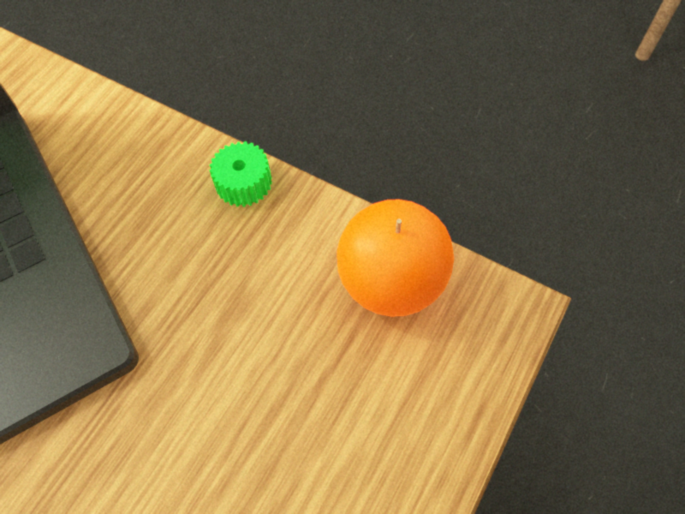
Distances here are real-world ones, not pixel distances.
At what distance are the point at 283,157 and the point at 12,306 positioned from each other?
34.97 inches

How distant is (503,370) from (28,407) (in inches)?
9.80

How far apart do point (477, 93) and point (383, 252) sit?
3.425ft

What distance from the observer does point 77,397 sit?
0.329 meters

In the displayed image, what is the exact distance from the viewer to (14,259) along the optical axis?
0.361 m

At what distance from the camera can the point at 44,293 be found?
352mm

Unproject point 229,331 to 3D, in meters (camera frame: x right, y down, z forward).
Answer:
(-0.064, 0.042, 0.352)

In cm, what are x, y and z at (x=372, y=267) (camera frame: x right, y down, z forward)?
(1.5, 0.5, 31.1)

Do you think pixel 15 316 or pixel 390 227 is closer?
pixel 390 227

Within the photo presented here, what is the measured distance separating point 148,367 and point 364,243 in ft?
0.453

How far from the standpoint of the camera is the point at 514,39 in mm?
1333

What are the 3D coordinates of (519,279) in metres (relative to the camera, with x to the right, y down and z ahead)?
(0.102, 0.013, 0.362)

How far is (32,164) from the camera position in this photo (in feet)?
1.289

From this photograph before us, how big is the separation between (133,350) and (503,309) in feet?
0.672

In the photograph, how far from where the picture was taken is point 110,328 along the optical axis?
341 mm

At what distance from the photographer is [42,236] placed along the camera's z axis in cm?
36.9

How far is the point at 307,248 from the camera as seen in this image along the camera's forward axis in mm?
375

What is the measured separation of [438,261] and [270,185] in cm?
13.0

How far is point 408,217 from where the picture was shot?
12.51 inches

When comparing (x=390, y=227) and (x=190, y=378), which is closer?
(x=390, y=227)
